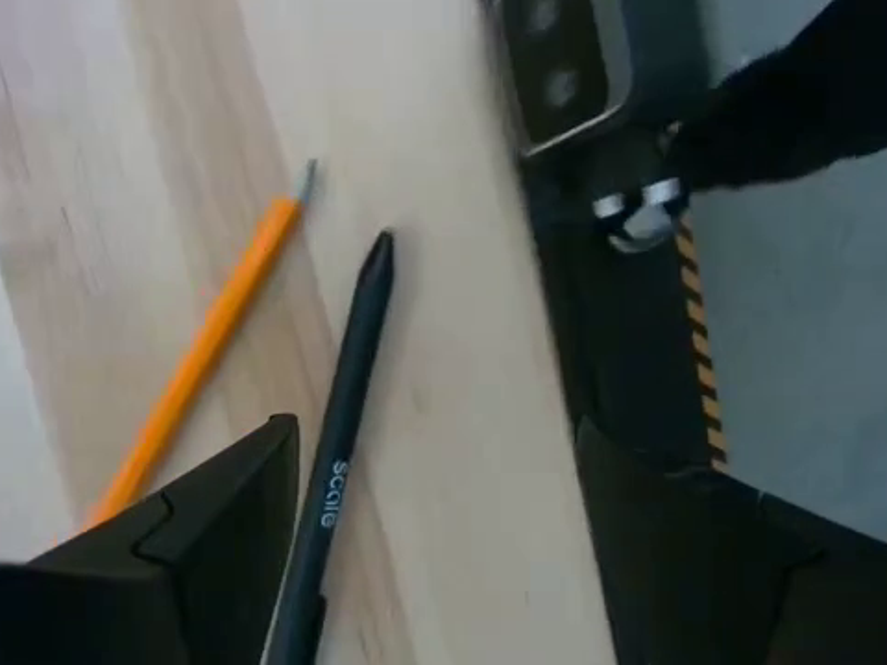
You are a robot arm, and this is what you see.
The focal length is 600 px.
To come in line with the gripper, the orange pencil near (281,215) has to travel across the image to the right.
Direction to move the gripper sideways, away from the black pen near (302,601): right.
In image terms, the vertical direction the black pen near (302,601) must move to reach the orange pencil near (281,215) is up.
